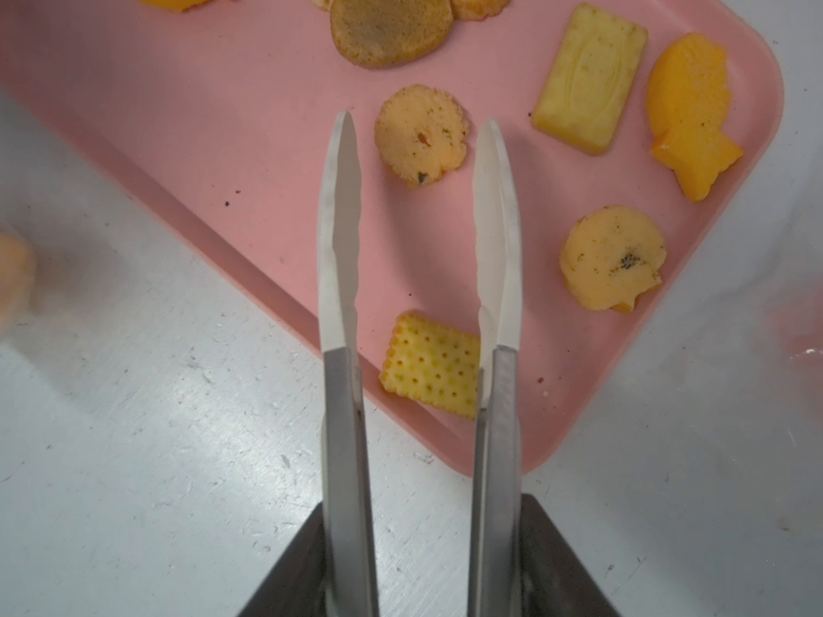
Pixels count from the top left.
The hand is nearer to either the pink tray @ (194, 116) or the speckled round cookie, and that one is the speckled round cookie.
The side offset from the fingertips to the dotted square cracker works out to 1 cm to the right.
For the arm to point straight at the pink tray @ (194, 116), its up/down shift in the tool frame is 9 cm up.
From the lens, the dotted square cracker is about 15 cm away.
